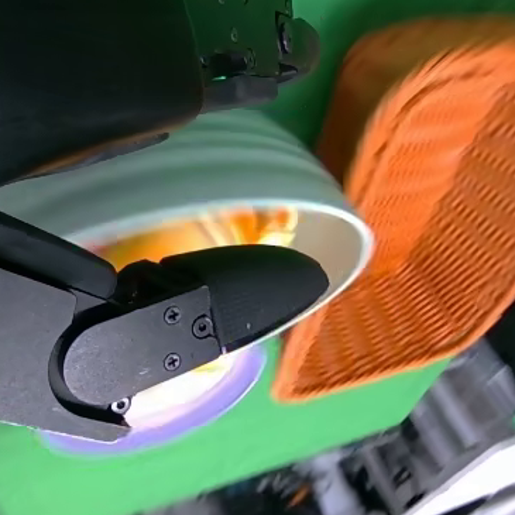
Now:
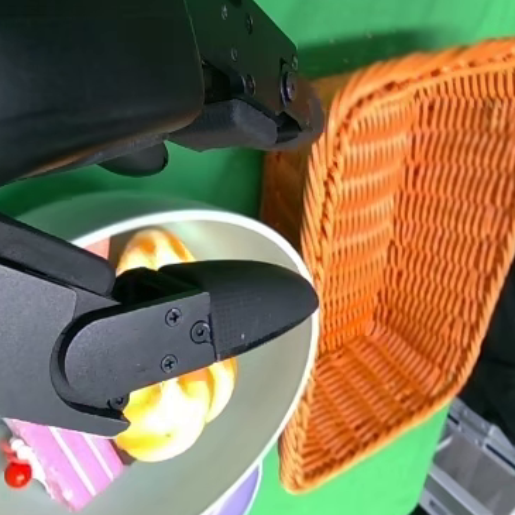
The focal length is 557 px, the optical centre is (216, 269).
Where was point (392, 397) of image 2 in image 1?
[398, 339]
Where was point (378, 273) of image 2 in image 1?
[424, 220]
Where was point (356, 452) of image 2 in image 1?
[348, 380]
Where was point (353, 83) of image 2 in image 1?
[433, 63]
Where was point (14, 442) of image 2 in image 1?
hidden
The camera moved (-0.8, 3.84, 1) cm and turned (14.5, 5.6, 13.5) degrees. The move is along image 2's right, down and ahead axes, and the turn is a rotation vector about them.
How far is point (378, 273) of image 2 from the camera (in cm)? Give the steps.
Same point in image 1: (424, 220)
Lens distortion: small
Without the rotation = (424, 220) rotated by (-14.5, -5.6, -13.5) degrees = (364, 320)
Disparity in y = 320 − 273 = 47 px
Pixels from centre = 320 − 269 = 51 px
Depth = (focal length × move down − pixels from centre × move ahead) ÷ disparity = (557 × 3.84 − 51 × 1) ÷ 47 = (2138.88 − 51) ÷ 47 = 2087.88 ÷ 47 = 44.4 cm
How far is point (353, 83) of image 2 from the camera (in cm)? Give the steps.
Same point in image 1: (433, 63)
Lens distortion: small
Without the rotation = (433, 63) rotated by (-14.5, -5.6, -13.5) degrees = (328, 181)
Disparity in y = 181 − 83 = 98 px
Pixels from centre = 181 − 269 = -88 px
Depth = (focal length × move down − pixels from centre × move ahead) ÷ disparity = (557 × 3.84 − (-88) × 1) ÷ 98 = (2138.88 − (-88)) ÷ 98 = 2226.88 ÷ 98 = 22.7 cm
